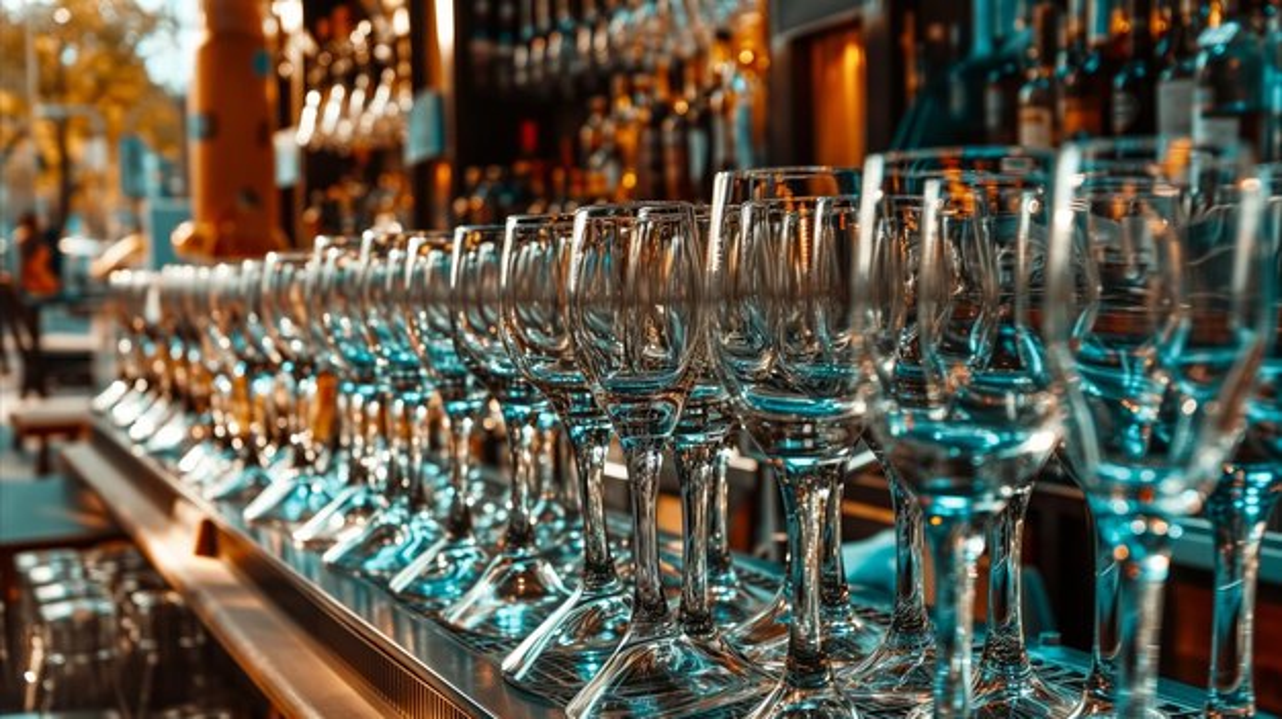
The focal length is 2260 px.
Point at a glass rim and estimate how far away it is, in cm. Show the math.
Pixel: (1158, 150)
Edges: (1061, 148), (1252, 154)
Size in the image = sqrt((1252 - 1061)^2 + (154 - 148)^2) = 191 px
Physical size ≈ 5.6 cm
Depth = focal length * physical size / size in the image = 2260 * 5.6 / 191 = 66.3 cm
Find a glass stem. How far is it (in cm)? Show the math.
Pixel: (807, 572)
Edges: (805, 687), (809, 466)
Size in the image = sqrt((809 - 805)^2 + (687 - 466)^2) = 221 px
Physical size ≈ 7.9 cm
Depth = focal length * physical size / size in the image = 2260 * 7.9 / 221 = 80.8 cm
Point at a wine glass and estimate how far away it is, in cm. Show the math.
Pixel: (832, 574)
Edges: (771, 168), (783, 668)
Size in the image = sqrt((783 - 771)^2 + (668 - 168)^2) = 500 px
Physical size ≈ 20.4 cm
Depth = focal length * physical size / size in the image = 2260 * 20.4 / 500 = 92.2 cm
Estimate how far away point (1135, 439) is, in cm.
67.8
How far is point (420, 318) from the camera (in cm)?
109.0
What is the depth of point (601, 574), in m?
0.959
